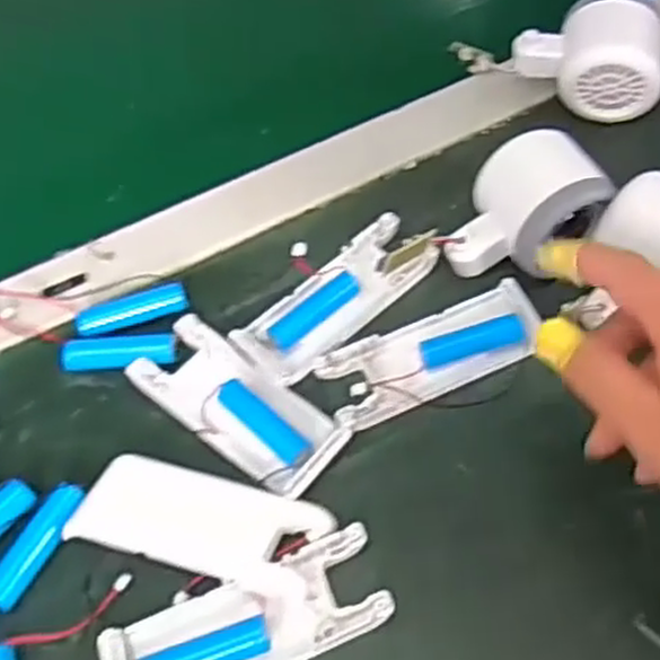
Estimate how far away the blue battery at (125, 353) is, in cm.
40.0
